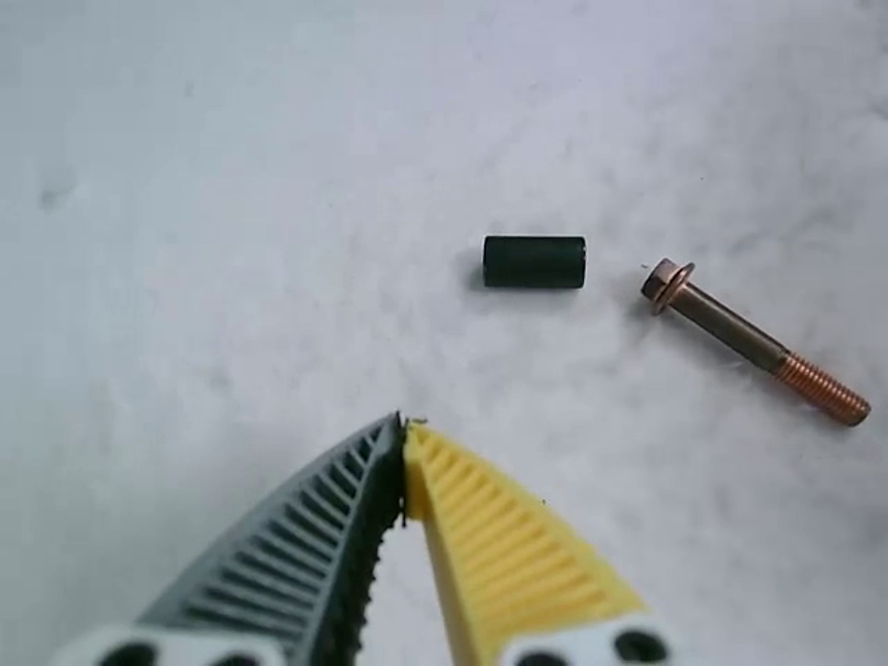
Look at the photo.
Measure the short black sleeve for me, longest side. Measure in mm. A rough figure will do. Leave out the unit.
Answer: 32
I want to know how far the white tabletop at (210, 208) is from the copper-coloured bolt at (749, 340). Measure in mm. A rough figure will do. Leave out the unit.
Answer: 188
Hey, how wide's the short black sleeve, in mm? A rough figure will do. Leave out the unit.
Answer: 16
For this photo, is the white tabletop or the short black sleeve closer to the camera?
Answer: short black sleeve
